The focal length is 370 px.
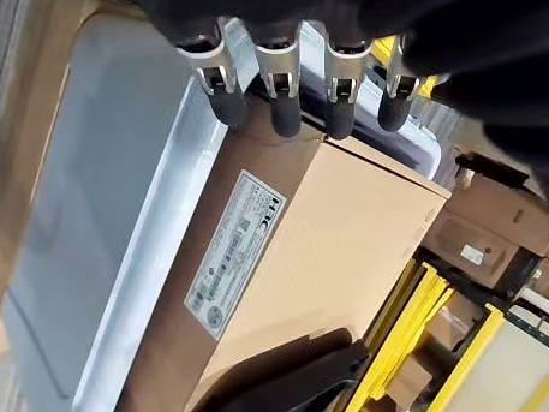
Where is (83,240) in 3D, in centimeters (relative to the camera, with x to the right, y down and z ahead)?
(-20.3, 3.9, 43.8)

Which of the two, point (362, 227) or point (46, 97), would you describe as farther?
point (46, 97)

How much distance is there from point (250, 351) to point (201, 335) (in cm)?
5.3

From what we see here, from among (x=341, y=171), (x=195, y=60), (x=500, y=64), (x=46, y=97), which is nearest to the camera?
(x=500, y=64)

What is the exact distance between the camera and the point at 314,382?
38.7 cm

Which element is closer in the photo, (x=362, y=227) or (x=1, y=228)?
(x=362, y=227)

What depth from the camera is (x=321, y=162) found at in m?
0.275

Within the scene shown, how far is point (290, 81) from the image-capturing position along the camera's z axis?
139mm

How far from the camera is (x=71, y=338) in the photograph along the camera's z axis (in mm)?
411

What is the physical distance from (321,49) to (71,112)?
365mm

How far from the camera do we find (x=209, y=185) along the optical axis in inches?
12.87

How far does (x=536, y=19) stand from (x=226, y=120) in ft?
0.423

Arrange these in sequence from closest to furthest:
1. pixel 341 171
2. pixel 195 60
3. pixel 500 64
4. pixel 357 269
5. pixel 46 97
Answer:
1. pixel 500 64
2. pixel 195 60
3. pixel 341 171
4. pixel 357 269
5. pixel 46 97

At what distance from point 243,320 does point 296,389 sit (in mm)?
117

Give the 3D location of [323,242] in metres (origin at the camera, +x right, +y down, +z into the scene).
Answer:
(0.045, 0.033, 0.334)

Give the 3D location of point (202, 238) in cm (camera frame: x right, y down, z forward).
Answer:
(-6.0, 2.8, 32.7)

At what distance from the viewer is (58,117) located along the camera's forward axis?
1.746 ft

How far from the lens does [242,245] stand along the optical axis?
0.298 metres

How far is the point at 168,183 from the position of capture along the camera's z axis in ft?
1.018

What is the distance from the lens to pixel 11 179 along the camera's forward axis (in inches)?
24.63

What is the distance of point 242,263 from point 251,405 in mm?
142

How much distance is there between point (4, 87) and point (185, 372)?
0.538m
